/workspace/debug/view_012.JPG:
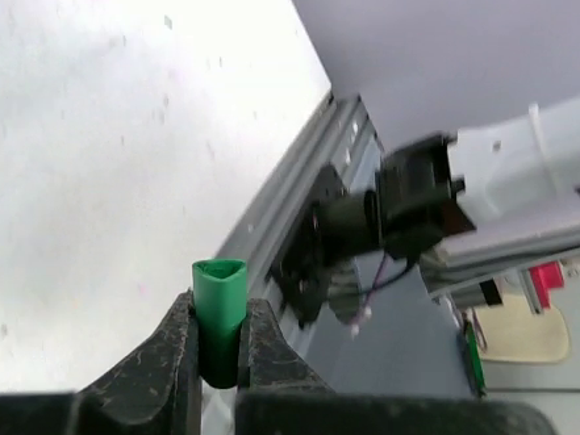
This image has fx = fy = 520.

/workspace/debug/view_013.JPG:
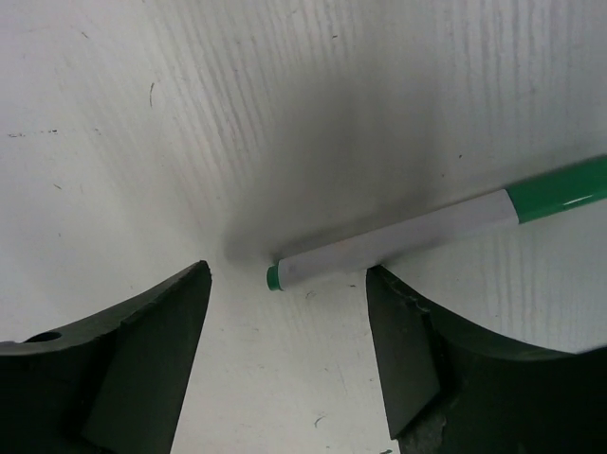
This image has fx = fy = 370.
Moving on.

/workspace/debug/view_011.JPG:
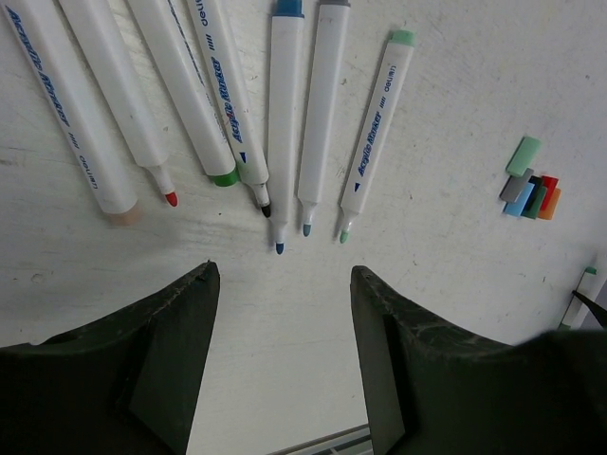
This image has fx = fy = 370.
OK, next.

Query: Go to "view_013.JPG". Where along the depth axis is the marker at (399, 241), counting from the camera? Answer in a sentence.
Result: It's about 13.9 cm away.
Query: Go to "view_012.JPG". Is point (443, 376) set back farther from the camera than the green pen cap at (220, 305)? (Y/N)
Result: Y
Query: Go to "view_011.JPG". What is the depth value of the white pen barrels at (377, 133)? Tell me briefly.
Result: Looks like 19.1 cm.
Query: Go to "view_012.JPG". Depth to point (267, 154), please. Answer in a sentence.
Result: Point (267, 154) sits about 48.1 cm away.
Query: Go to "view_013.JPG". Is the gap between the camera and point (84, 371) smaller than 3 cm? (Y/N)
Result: N
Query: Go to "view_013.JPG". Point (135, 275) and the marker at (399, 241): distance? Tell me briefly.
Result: 12.2 cm
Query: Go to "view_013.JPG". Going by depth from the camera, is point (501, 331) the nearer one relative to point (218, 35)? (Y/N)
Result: N
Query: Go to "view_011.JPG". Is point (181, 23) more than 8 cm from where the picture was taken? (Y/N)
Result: Y
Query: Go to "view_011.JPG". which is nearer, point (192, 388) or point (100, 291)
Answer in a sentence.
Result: That's point (192, 388).
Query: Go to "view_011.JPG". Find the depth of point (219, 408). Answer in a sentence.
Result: That's 21.8 cm.
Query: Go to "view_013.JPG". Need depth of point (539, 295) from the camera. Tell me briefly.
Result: 14.1 cm or so.
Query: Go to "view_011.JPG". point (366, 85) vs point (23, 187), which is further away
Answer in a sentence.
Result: Point (366, 85) is farther.
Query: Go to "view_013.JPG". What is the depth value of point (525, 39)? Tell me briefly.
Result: Somewhere near 10.0 cm.
